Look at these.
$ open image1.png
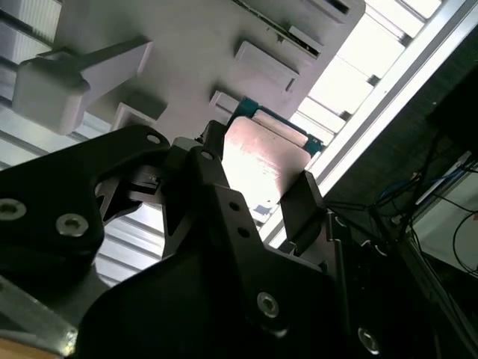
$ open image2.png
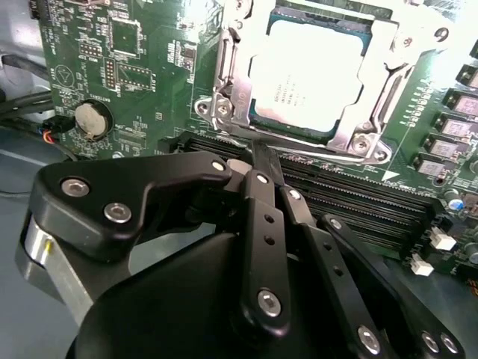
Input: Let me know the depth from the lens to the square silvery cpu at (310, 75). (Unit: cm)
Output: The square silvery cpu at (310, 75) appears at a camera distance of 13.1cm.
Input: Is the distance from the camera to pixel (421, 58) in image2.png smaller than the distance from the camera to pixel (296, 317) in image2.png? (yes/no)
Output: No.
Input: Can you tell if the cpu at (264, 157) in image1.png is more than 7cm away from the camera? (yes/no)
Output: Yes.
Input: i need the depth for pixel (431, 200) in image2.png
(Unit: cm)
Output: The distance from the camera to pixel (431, 200) in image2.png comes out to 15.3cm.
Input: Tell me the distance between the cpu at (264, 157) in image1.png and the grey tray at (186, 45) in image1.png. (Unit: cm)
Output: From the cpu at (264, 157) in image1.png to the grey tray at (186, 45) in image1.png it is 16.1cm.
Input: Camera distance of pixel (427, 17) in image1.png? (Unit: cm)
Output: Pixel (427, 17) in image1.png has a depth from the camera of 24.3cm.
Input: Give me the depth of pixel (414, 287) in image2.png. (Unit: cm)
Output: Looking through the camera, pixel (414, 287) in image2.png is about 16.6cm away.
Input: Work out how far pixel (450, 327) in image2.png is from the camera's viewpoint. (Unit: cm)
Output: The distance from the camera to pixel (450, 327) in image2.png comes out to 14.7cm.
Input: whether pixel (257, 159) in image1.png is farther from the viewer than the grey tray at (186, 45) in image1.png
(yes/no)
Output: No.
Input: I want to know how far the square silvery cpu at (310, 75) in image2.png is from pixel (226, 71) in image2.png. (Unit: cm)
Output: The square silvery cpu at (310, 75) in image2.png and pixel (226, 71) in image2.png are 3.9cm apart.
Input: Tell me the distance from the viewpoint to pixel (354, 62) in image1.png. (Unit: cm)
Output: Pixel (354, 62) in image1.png appears at a camera distance of 26.4cm.
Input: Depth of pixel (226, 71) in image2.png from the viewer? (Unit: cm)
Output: The z-distance from the camera to pixel (226, 71) in image2.png is 14.1cm.
